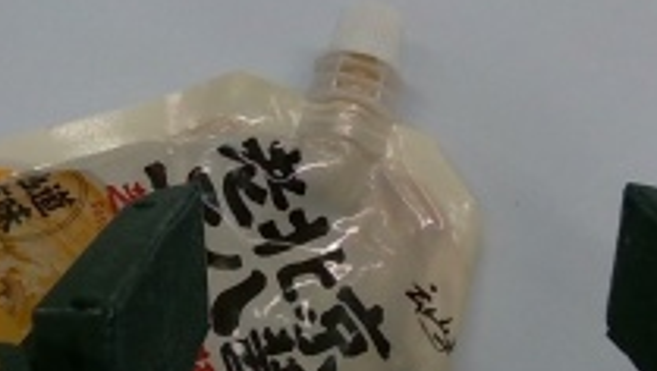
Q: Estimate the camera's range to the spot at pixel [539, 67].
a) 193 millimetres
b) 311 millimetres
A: a
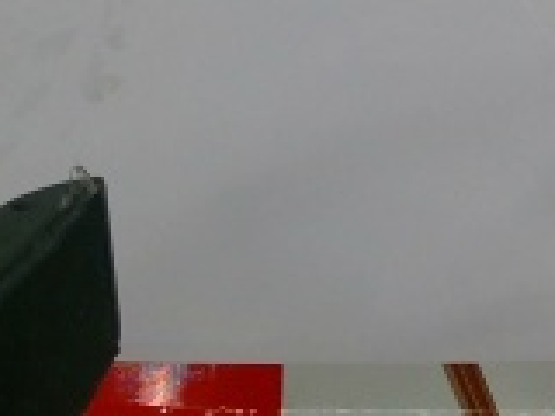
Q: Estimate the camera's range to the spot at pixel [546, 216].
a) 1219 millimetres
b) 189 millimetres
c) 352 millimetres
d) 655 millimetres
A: b
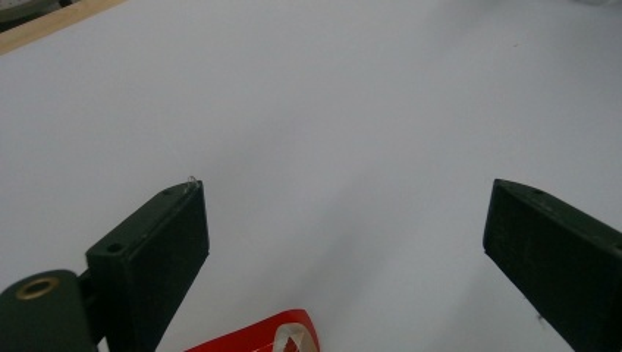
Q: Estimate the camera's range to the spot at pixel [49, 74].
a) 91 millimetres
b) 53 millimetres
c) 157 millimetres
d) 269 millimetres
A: d
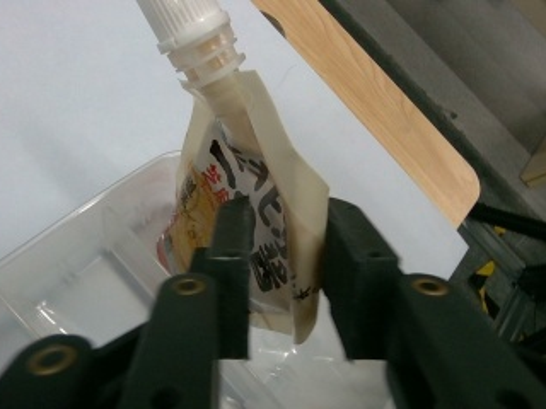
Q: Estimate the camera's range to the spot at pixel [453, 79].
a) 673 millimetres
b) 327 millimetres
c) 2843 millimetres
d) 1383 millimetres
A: d
